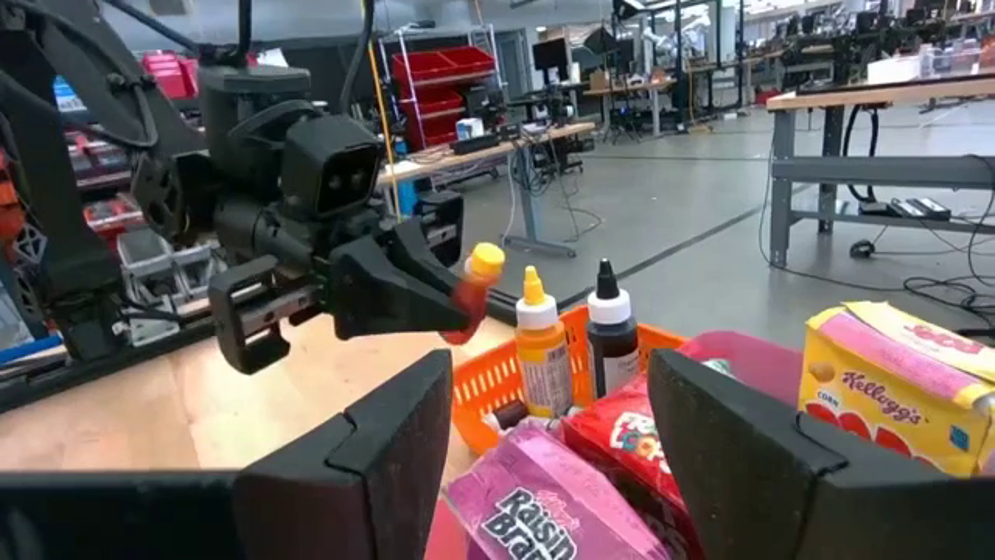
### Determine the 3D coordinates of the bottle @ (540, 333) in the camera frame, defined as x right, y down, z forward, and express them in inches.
(1.1, 1.3, 13.2)

